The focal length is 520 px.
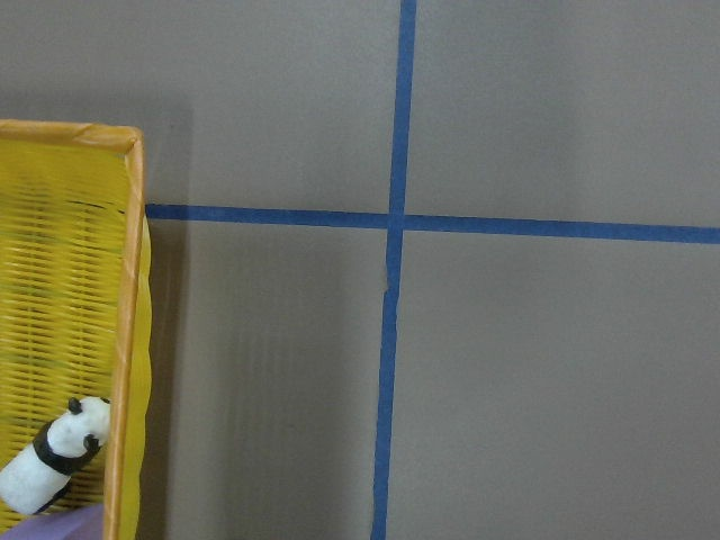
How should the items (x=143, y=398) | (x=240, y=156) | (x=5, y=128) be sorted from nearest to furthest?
1. (x=5, y=128)
2. (x=143, y=398)
3. (x=240, y=156)

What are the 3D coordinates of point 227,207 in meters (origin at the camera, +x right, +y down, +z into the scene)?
(-0.089, -0.040, 0.346)

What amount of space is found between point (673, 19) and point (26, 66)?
1.407 ft

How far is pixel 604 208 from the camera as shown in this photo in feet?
1.070

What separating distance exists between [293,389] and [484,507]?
145 mm

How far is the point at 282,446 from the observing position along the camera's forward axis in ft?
1.132

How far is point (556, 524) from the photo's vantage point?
1.085ft

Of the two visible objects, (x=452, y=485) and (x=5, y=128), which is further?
(x=452, y=485)

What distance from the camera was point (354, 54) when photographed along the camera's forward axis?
0.339 meters

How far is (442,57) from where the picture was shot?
0.334 metres

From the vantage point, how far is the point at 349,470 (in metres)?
0.342

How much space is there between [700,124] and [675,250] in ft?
0.260

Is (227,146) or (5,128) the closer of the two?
(5,128)

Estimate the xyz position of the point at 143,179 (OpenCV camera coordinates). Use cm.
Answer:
(-11.9, -4.9, 28.4)

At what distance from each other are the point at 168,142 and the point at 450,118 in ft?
0.618

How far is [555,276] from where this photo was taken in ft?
1.081

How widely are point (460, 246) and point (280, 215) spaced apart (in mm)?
119

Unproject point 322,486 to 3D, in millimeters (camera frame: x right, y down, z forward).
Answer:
(-26, 144, 343)

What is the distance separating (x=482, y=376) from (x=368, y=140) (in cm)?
16.9

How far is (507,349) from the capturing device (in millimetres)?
332

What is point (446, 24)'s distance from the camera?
1.095 ft

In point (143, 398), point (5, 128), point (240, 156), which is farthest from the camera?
point (240, 156)

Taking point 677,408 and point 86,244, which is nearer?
point 677,408
